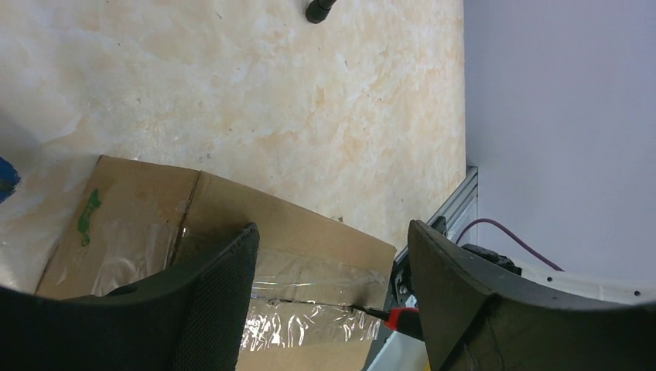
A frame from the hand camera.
If this picture were projected onto a translucent screen, which side would the box located at x=153, y=206 be on for someone watching from behind it: right or left?
Answer: right
Is a right pan the correct fix for the box located at x=153, y=206 being off-centre?
Answer: no
